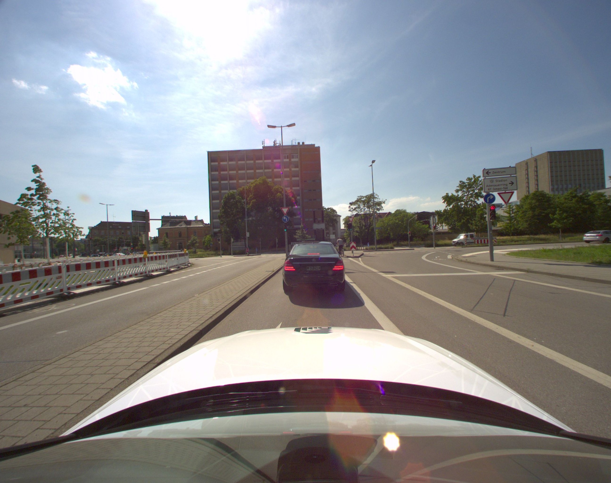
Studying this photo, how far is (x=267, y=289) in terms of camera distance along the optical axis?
24.0ft

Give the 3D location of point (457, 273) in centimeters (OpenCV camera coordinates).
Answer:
(639, 142, 991)

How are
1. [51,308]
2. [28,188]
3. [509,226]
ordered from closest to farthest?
[51,308] → [28,188] → [509,226]

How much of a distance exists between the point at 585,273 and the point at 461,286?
5.26 m

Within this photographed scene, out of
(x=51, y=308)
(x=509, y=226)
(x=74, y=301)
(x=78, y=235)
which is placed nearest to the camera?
(x=51, y=308)

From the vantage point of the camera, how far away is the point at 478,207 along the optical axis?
169 feet

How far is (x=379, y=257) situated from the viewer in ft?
65.0

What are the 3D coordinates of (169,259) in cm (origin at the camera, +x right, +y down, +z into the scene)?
(-891, 122, 1451)

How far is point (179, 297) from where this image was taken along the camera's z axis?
6.70 m

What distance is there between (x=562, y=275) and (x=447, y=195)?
5052cm

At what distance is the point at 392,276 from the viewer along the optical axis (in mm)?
9562

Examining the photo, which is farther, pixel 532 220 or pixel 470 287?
pixel 532 220

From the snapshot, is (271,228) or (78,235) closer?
(78,235)

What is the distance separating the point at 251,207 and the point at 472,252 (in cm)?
4830

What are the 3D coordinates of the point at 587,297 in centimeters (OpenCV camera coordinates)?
(680, 139, 560)

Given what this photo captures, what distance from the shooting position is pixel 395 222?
160ft

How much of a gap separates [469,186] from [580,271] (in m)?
54.7

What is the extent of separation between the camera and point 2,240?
80.4 ft

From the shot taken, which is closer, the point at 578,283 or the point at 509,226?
the point at 578,283

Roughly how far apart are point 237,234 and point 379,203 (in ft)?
150

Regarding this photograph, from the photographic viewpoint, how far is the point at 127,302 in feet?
20.9

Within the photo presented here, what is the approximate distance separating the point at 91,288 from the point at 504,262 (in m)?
19.1

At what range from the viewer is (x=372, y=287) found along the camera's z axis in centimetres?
724
